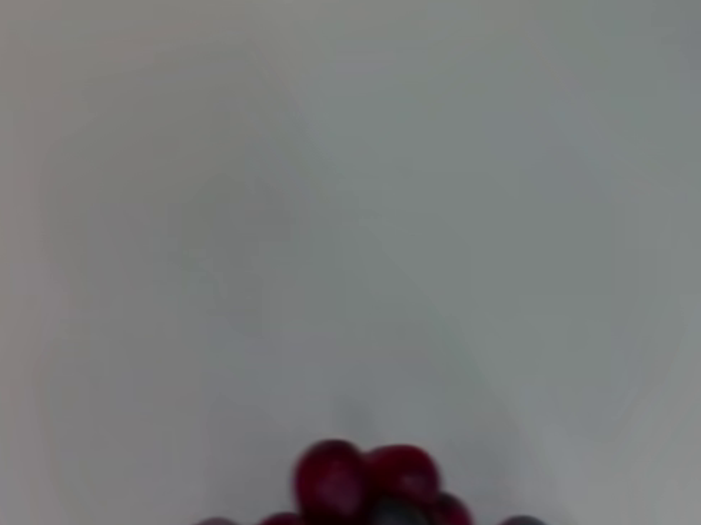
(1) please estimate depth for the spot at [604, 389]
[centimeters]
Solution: Roughly 26.7 centimeters from the viewpoint.
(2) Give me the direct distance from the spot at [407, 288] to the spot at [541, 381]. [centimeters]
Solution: The distance is about 5.1 centimeters.
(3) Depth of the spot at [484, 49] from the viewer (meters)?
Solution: About 0.324 meters.
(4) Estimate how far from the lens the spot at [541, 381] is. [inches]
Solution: That's 10.5 inches.
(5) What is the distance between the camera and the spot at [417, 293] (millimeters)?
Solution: Estimated at 280 millimeters.
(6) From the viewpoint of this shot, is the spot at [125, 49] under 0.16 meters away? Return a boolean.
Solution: false
